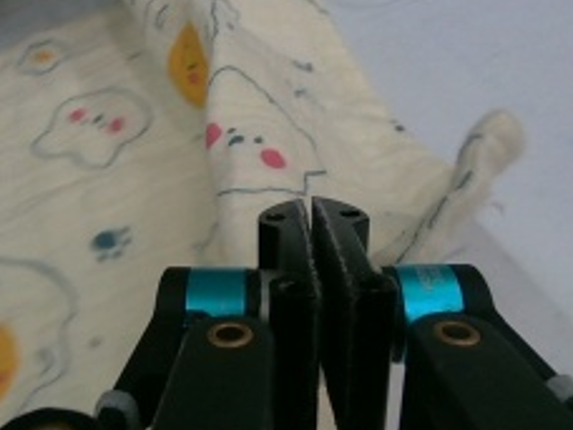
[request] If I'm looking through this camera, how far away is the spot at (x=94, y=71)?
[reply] 28.3 cm
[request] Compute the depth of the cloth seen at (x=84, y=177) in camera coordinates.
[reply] 24.1 cm
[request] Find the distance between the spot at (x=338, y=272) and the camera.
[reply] 8.7 cm
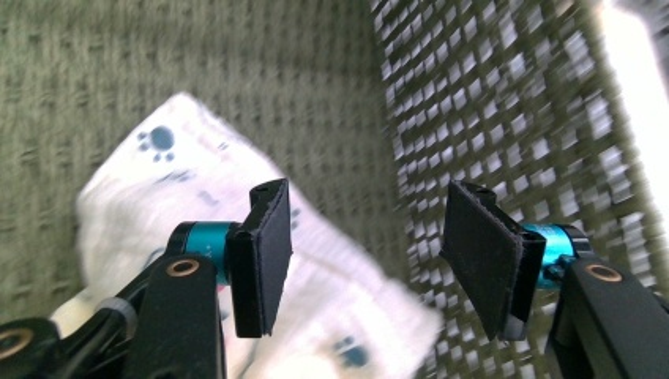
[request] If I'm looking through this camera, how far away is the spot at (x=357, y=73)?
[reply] 21.2 cm
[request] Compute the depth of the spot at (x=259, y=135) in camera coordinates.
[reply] 17.1 cm
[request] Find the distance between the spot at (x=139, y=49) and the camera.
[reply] 15.4 cm
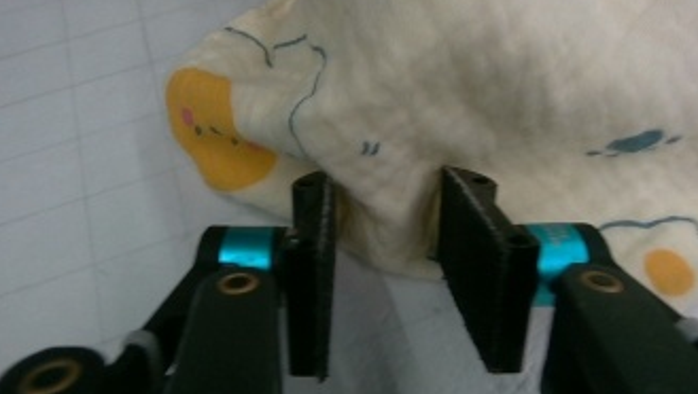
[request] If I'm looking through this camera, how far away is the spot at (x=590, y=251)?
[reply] 7.1 cm
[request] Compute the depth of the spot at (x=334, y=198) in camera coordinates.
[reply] 8.8 cm
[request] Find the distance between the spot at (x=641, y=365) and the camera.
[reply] 5.2 cm
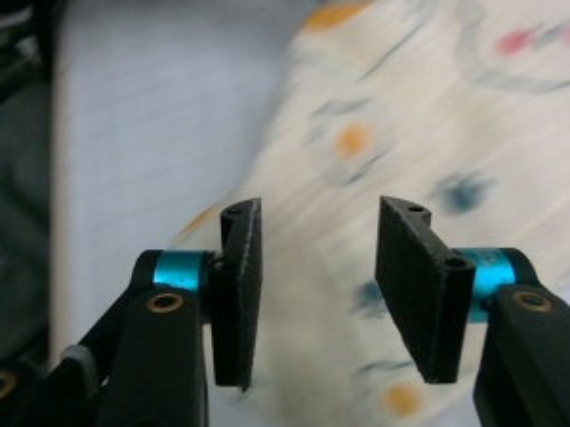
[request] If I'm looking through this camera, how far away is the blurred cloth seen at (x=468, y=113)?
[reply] 19.3 cm
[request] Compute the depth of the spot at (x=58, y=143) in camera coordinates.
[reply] 22.2 cm
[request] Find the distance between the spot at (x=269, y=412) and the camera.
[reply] 14.1 cm
